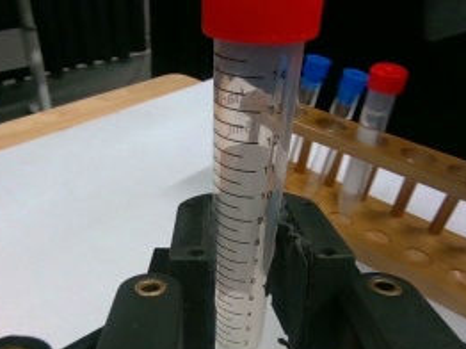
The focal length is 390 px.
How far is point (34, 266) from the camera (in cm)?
26.5
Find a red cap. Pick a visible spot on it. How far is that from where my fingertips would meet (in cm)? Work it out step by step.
Where the fingertips would meet: at (241, 240), depth ~ 11.4 cm
Red cap: at (246, 22), depth ~ 5.8 cm
Forward = object depth - fingertip depth = 5.8 - 11.4 = -5.6 cm
Right of the fingertips ~ -0.4 cm
Down from the fingertips ~ -3.6 cm
Straight-line distance = sqrt(forward**2 + right**2 + down**2) = sqrt((-5.6)**2 + (-0.4)**2 + (-3.6)**2) = 6.7 cm
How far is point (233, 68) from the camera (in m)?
0.064
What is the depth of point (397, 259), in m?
0.272
